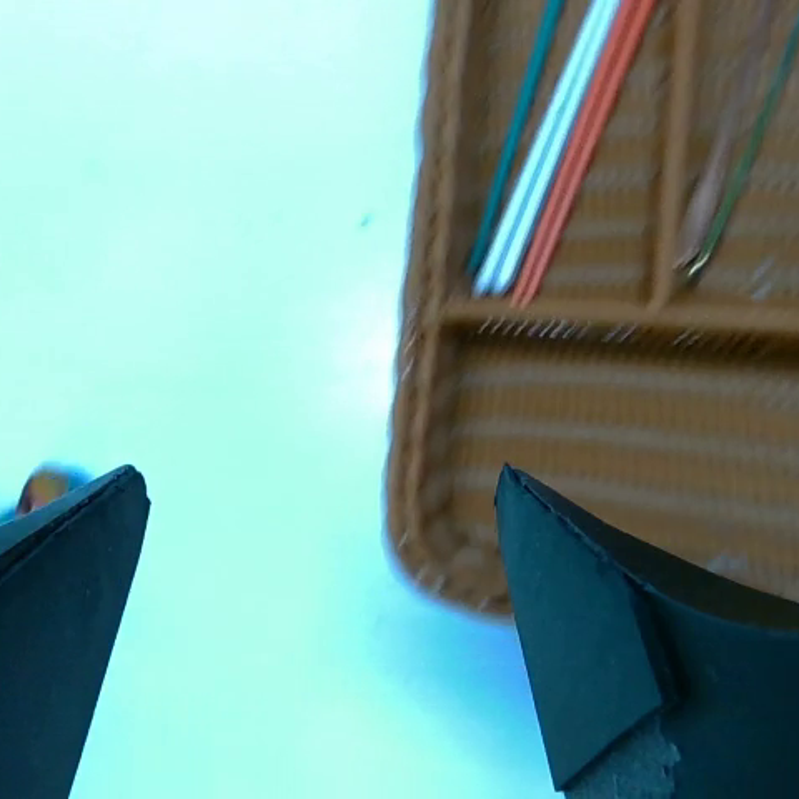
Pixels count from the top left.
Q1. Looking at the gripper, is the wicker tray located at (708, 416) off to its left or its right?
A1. right

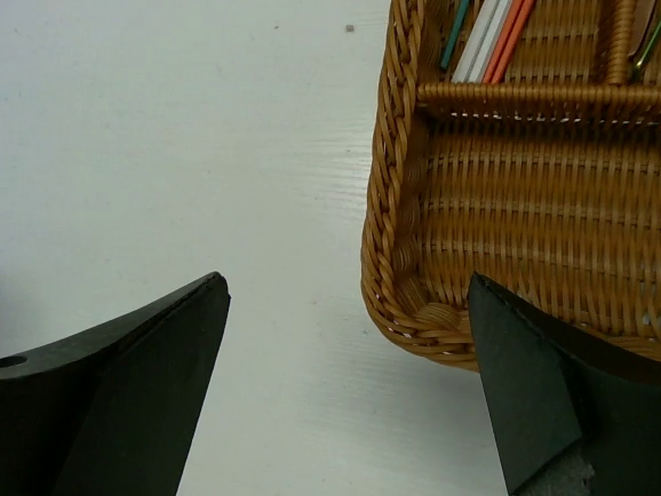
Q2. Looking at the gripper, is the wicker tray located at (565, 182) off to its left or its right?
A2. right

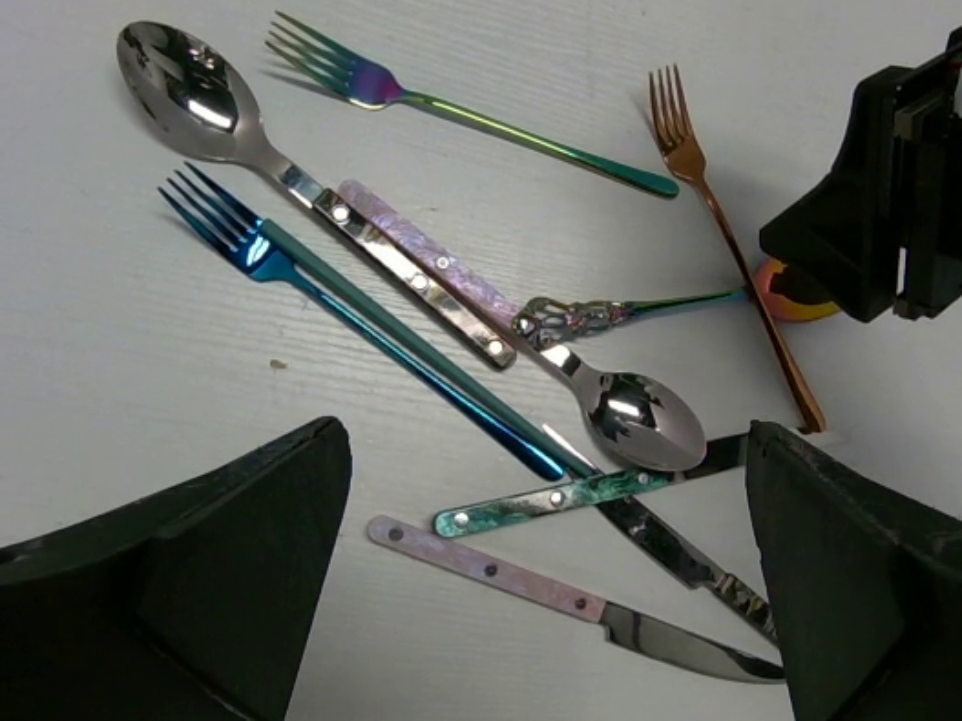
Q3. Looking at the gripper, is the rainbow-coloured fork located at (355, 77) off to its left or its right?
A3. left

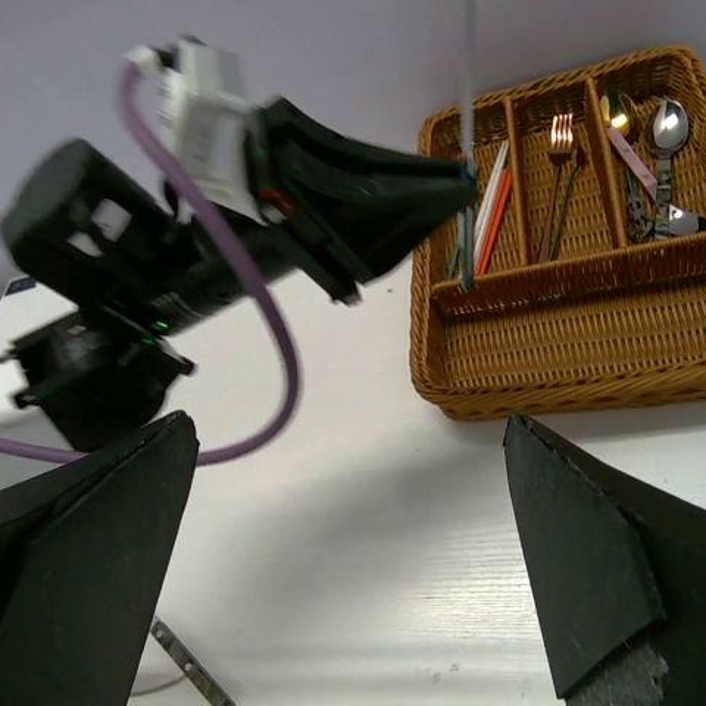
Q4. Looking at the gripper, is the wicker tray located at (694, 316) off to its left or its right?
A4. right

